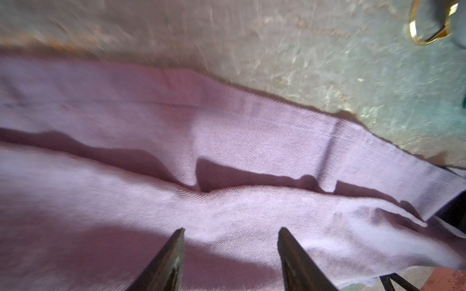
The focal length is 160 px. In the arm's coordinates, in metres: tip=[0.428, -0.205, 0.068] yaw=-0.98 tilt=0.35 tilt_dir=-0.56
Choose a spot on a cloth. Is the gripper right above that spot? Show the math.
Cloth: at (138, 152)
Going straight down, the gripper lands at: (212, 186)
Error right in the picture ≈ -0.052 m
Error up in the picture ≈ 0.036 m
Picture right, in the arm's axes = (cos(yaw), sin(yaw)) = (cos(-0.98), sin(-0.98)) = (0.557, -0.830)
Picture up, in the arm's axes = (-sin(yaw), cos(yaw)) = (0.830, 0.557)
Move = error right · picture right + error up · picture up = -0.052 · (0.557, -0.830) + 0.036 · (0.830, 0.557) = (0.001, 0.063) m
New position = tip + move = (0.428, -0.205) + (0.001, 0.063) = (0.429, -0.142) m
Length of the move = √(0.001² + 0.063²) = 0.063 m
Lined up (within 0.02 m)? 0.063 ≥ 0.02, so no
